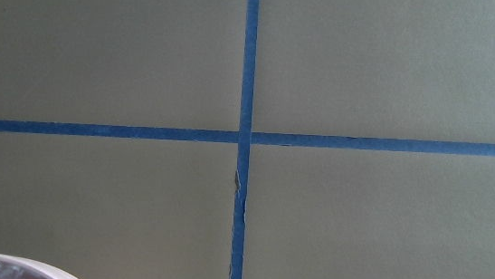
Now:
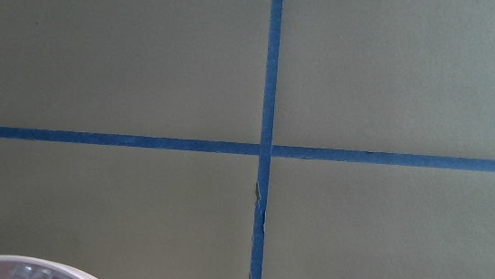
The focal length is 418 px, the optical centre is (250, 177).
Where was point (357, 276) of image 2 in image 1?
[341, 265]
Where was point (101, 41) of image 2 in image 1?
[72, 26]
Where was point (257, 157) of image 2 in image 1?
[236, 144]
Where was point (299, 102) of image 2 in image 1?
[279, 87]
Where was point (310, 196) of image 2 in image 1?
[292, 184]
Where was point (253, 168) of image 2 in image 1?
[232, 156]
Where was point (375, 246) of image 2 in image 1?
[358, 234]
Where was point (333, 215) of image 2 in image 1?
[315, 203]
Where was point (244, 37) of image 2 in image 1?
[221, 20]
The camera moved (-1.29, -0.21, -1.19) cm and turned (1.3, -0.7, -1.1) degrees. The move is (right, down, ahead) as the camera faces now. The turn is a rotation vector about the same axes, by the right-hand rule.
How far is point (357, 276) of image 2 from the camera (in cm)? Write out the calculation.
In image 1: (341, 265)
Lens distortion: small
With the camera's turn undone = (341, 265) rotated by (-1.3, 0.7, 1.1) degrees = (345, 277)
Shift in x = 345 - 357 = -12 px
Pixels from centre = 345 - 250 = 95 px
Depth = (focal length × move right - pixels from centre × move ahead) / shift = (418 × (-1.29) - 95 × (-1.19)) / (-12) = (-539.22 - (-113.05)) / (-12) = -426.17 / (-12) = 35.5 cm
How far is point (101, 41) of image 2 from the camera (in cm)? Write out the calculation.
In image 1: (72, 26)
Lens distortion: small
With the camera's turn undone = (72, 26) rotated by (-1.3, 0.7, 1.1) degrees = (82, 34)
Shift in x = 82 - 101 = -19 px
Pixels from centre = 82 - 250 = -168 px
Depth = (focal length × move right - pixels from centre × move ahead) / shift = (418 × (-1.29) - (-168) × (-1.19)) / (-19) = (-539.22 - 199.92) / (-19) = -739.14 / (-19) = 38.9 cm
